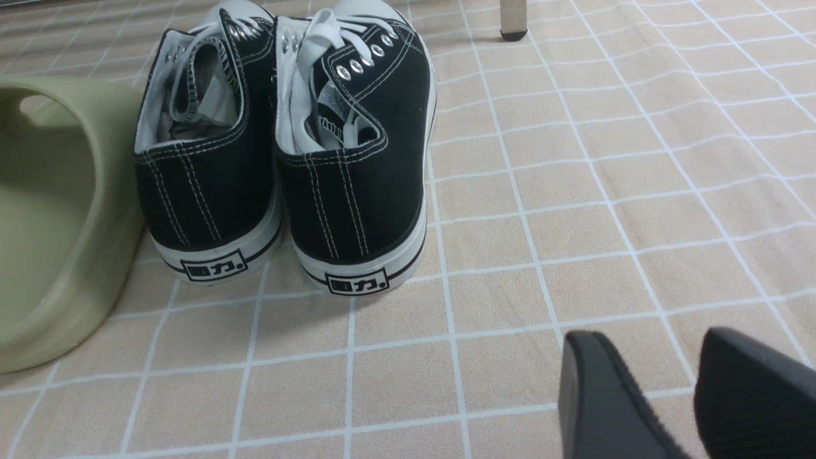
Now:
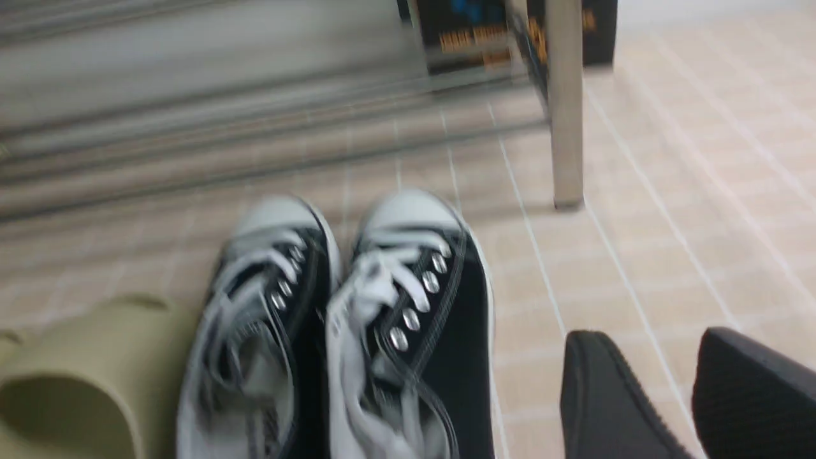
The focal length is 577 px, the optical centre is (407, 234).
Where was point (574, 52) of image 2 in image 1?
out of view
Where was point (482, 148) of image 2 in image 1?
out of view
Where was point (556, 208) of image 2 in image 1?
[502, 39]
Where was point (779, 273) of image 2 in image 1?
[690, 79]
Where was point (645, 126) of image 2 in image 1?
out of view
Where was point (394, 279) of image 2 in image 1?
[342, 35]
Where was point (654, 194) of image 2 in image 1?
[591, 29]
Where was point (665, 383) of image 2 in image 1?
[579, 150]
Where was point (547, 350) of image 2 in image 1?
[480, 131]
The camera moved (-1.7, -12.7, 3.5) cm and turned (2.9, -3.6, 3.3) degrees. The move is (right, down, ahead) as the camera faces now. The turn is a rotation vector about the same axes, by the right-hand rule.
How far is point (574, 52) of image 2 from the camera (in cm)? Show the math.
Match in image 1: out of view, so can't triangulate
Depth ≈ 37.8 cm
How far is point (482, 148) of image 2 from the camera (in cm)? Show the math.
Match in image 1: out of view, so can't triangulate
Depth ≈ 54.8 cm
